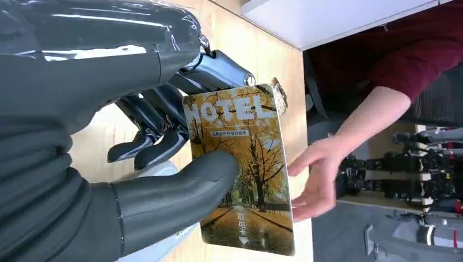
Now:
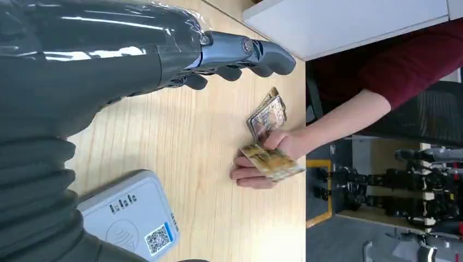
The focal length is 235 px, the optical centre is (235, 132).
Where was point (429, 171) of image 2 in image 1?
[425, 153]
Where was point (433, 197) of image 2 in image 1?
[429, 178]
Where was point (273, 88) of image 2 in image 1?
[274, 78]
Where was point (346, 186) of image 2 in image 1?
[345, 172]
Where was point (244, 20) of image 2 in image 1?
[243, 14]
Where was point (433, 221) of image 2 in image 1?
[431, 201]
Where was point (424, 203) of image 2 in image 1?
[421, 184]
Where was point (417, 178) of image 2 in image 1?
[414, 160]
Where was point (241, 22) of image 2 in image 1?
[240, 16]
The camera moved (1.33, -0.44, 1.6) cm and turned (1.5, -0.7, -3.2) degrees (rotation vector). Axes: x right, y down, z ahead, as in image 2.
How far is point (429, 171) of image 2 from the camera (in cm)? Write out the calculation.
Same point in image 1: (425, 153)
Lens distortion: small
With the camera's turn undone = (425, 153) rotated by (-1.5, 0.7, 3.2) degrees = (429, 170)
Parallax in y = 170 - 171 = -1 px, too small to triangulate
Depth ~ 139.0 cm
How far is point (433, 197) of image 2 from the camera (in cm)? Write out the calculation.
Same point in image 1: (429, 178)
Lens distortion: small
With the camera's turn undone = (429, 178) rotated by (-1.5, 0.7, 3.2) degrees = (432, 196)
Parallax in x = 432 - 433 = -1 px, too small to triangulate
Depth ~ 135.9 cm
